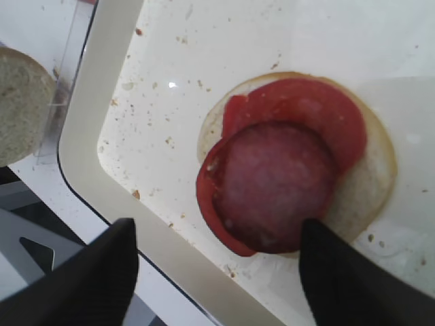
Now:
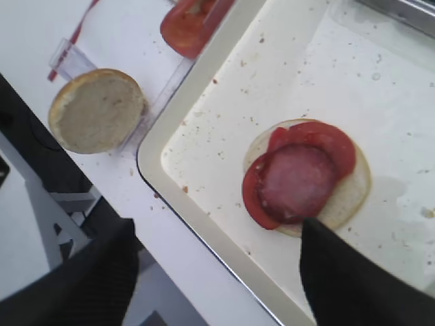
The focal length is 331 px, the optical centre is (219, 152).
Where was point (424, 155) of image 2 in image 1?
out of view
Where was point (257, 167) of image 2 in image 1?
[209, 167]
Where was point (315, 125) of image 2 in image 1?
[290, 84]
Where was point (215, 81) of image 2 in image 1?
[139, 32]
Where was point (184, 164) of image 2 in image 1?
[127, 159]
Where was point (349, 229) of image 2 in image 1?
[370, 237]
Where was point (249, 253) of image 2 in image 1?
[233, 275]
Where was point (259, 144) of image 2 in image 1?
[213, 124]
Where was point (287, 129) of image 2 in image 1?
[247, 97]
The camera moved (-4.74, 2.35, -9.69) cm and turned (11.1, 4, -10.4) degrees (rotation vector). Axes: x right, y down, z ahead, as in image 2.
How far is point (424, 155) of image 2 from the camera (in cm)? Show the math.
Match in image 1: out of view, so can't triangulate
Depth ~ 22.9 cm
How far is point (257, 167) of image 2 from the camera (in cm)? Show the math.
Match in image 1: (209, 167)
Lens distortion: small
Corrected for the turn = (209, 167) rotated by (-11.1, -4, 10.4) degrees = (177, 228)
Parallax in x = 177 - 257 = -80 px
Pixels from centre = 177 - 219 = -42 px
Depth = (focal length * move right - pixels from centre * move ahead) / parallax = (331 * (-4.74) - (-42) * (-9.69)) / (-80) = (-1568.94 - 406.98) / (-80) = -1975.92 / (-80) = 24.7 cm
